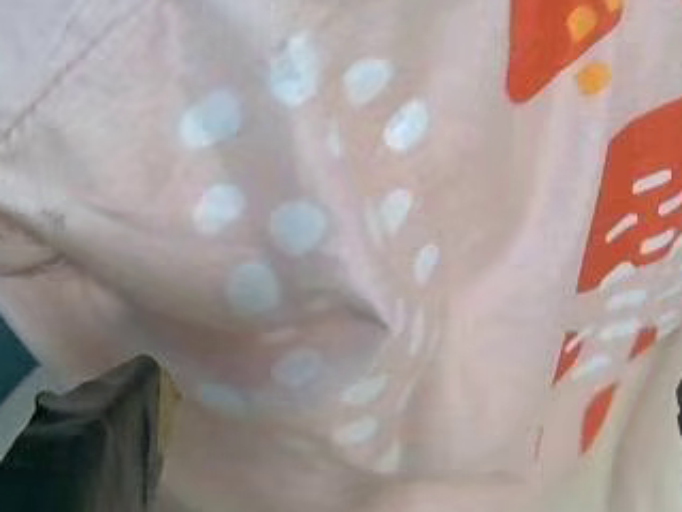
what depth is the spot at pixel column 299, row 60 at
Spell it out.
=> fifteen centimetres
closer to camera: the spot at pixel column 329, row 504 or the spot at pixel column 469, row 103?
=> the spot at pixel column 469, row 103
What's the depth to the spot at pixel column 659, row 246? Spell it out.
=> twenty-nine centimetres
Could you estimate how far the spot at pixel column 124, row 18 is from the camera? Spell it out.
=> fourteen centimetres
How long would a straight line from the spot at pixel column 299, row 60 to the spot at pixel column 54, row 340 be? Spell it out.
=> seven centimetres
How far is the spot at pixel column 212, row 329 from me, looking through this camera? Spell it out.
=> seventeen centimetres
please estimate depth for the spot at pixel column 54, row 340
Spell it out.
=> seventeen centimetres
